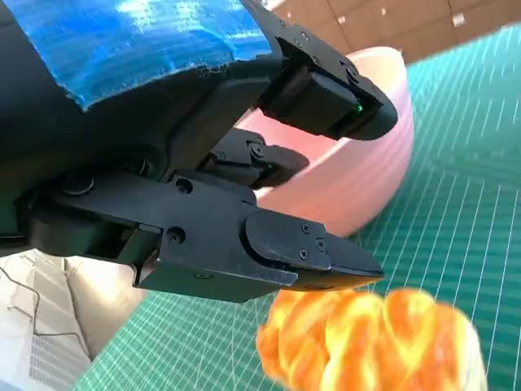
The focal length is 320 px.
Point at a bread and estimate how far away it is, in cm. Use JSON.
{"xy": [366, 343], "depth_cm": 13.8}
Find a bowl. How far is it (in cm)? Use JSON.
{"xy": [366, 171], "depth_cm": 18.2}
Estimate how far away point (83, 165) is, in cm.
6.1
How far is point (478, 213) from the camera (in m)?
0.206
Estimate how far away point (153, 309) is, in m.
0.356
